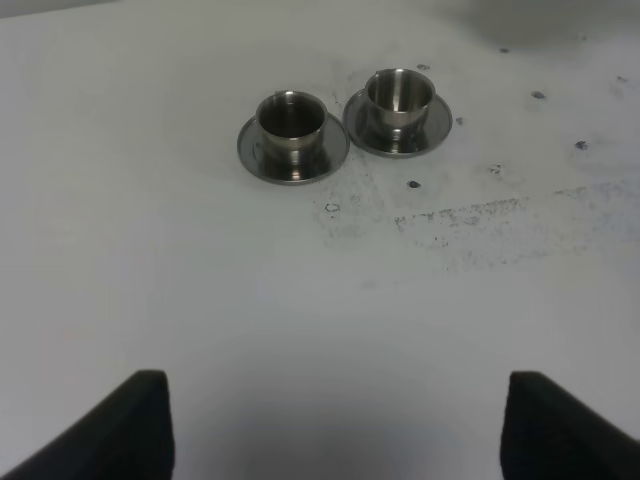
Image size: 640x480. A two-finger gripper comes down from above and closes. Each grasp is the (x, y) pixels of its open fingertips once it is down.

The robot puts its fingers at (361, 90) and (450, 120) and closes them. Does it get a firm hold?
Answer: Yes

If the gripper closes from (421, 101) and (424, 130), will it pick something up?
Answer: No

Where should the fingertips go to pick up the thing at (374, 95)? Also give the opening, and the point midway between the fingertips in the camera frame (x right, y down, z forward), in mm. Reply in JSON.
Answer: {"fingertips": [[345, 125], [447, 130]], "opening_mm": 88, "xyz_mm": [68, -79, 431]}

